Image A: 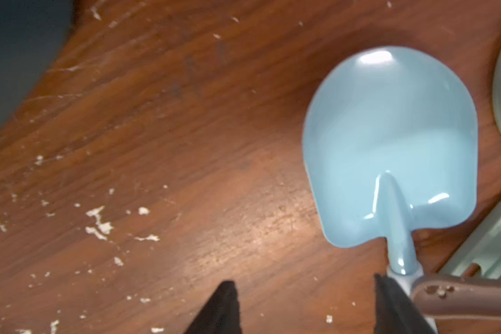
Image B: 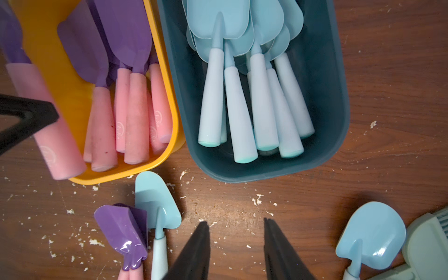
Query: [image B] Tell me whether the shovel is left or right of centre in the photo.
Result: Left
